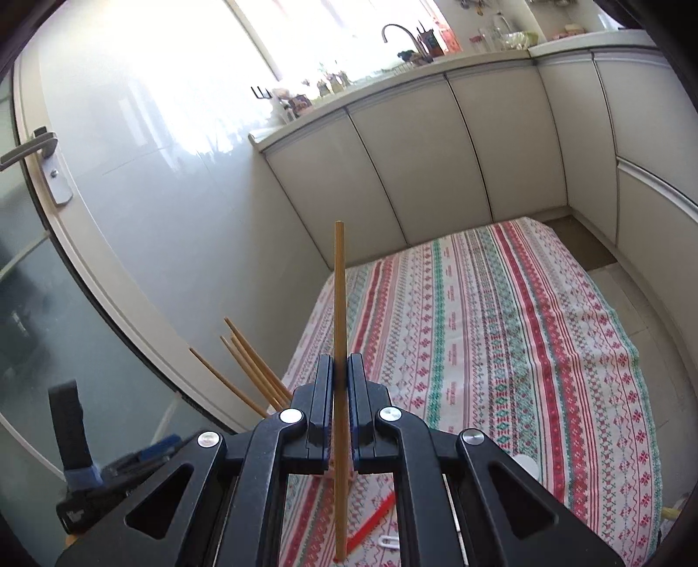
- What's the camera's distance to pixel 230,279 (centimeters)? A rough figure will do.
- That's 74 cm.
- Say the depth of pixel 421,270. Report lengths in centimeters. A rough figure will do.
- Maybe 58 cm.
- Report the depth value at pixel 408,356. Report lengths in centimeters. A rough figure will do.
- Somewhere near 42 cm.
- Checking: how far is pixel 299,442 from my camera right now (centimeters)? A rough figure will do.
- 7 cm, roughly.
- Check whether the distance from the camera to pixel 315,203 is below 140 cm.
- Yes.
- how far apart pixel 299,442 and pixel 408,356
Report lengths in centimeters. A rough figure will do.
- Best guess: 37 cm.
